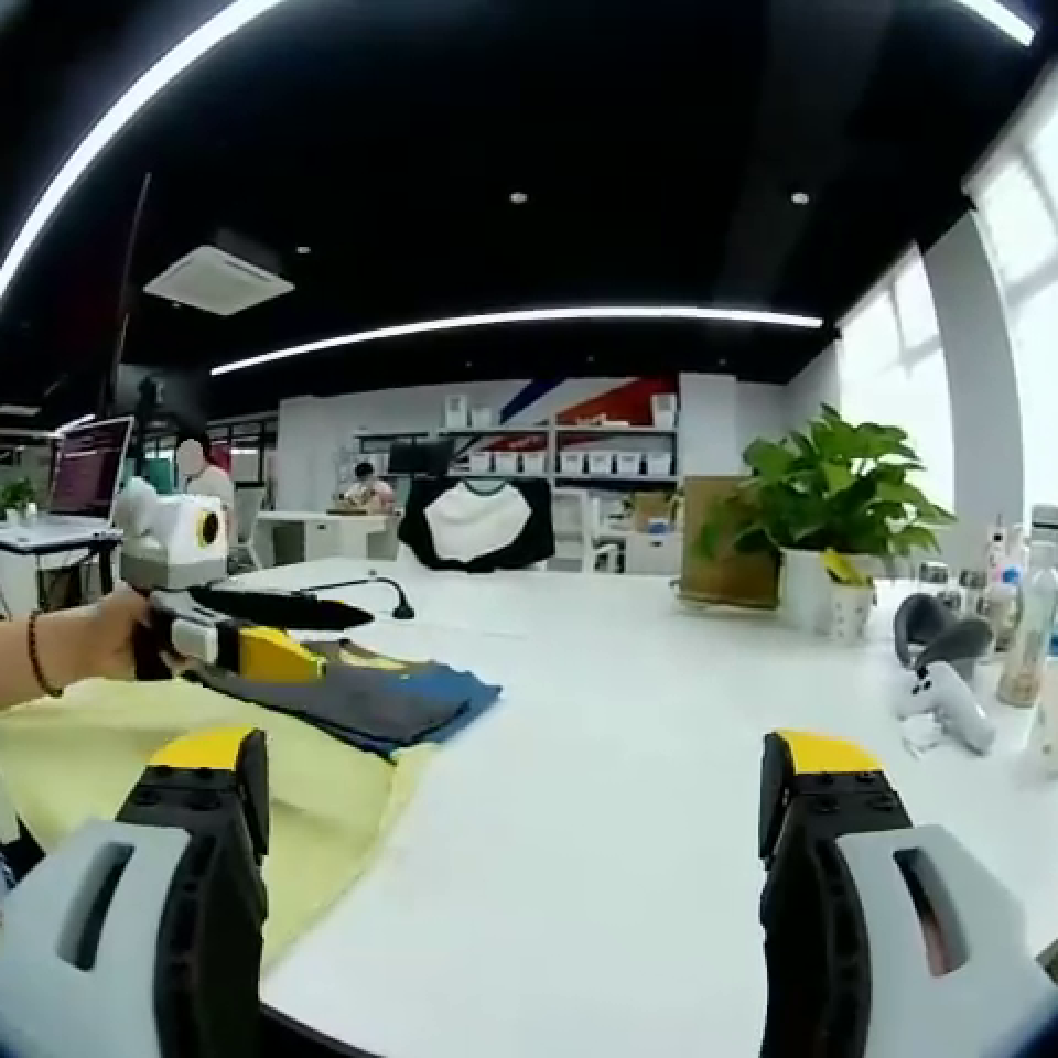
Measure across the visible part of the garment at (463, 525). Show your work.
Real size ≈ 45.6 cm
Edges: (402, 524), (552, 527)
Size in the image = √((552 - 402)² + (527 - 524)²) = 150 px
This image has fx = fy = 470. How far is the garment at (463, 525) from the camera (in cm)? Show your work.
Distance = focal length · real size / size in the image = 470 · 45.6 / 150 = 142.9 cm
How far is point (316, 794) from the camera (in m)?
0.243
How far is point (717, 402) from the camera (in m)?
4.944
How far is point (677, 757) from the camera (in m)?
0.311
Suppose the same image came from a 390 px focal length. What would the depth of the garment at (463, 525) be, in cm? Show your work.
Distance = focal length · real size / size in the image = 390 · 45.6 / 150 = 118.6 cm
